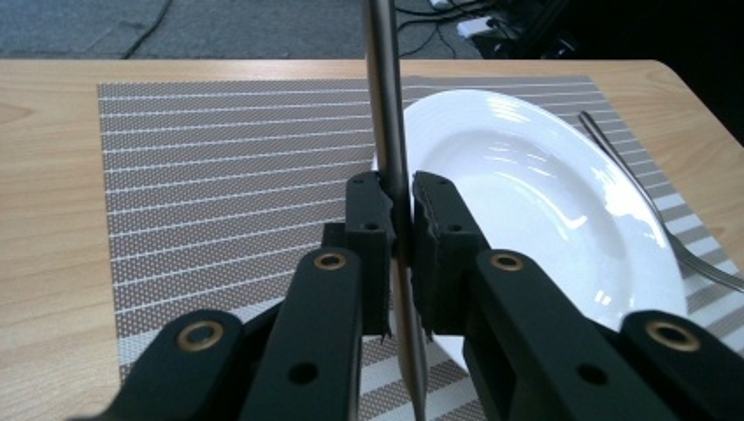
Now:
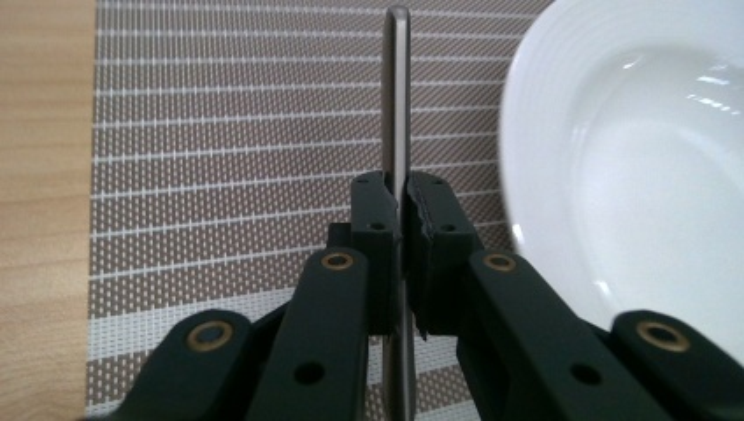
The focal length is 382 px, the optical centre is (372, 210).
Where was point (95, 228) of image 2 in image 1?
[116, 280]
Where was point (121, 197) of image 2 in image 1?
[133, 258]
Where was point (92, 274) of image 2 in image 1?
[116, 310]
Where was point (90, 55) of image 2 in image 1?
[100, 167]
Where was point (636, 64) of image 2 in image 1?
[460, 141]
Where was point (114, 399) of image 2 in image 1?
hidden
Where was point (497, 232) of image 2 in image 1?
hidden
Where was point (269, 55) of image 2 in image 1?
[223, 156]
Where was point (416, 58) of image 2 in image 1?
[323, 149]
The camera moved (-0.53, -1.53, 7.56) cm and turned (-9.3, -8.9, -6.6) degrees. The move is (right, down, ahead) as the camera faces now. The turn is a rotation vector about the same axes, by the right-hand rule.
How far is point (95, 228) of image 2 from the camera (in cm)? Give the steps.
Match in image 1: (116, 280)
Lens distortion: small
Corrected for the turn = (116, 280) rotated by (9.3, 8.9, 6.6) degrees = (194, 190)
Disparity in x = 194 - 95 = 99 px
Pixels from centre = 194 - 372 = -178 px
Depth = (focal length * move right - pixels from centre * move ahead) / disparity = (382 * (-0.53) - (-178) * 7.56) / 99 = (-202.46 - (-1345.68)) / 99 = 1143.22 / 99 = 11.5 cm
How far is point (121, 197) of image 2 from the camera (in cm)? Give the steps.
Match in image 1: (133, 258)
Lens distortion: small
Corrected for the turn = (133, 258) rotated by (9.3, 8.9, 6.6) degrees = (209, 172)
Disparity in x = 209 - 121 = 88 px
Pixels from centre = 209 - 372 = -163 px
Depth = (focal length * move right - pixels from centre * move ahead) / disparity = (382 * (-0.53) - (-163) * 7.56) / 88 = (-202.46 - (-1232.28)) / 88 = 1029.82 / 88 = 11.7 cm
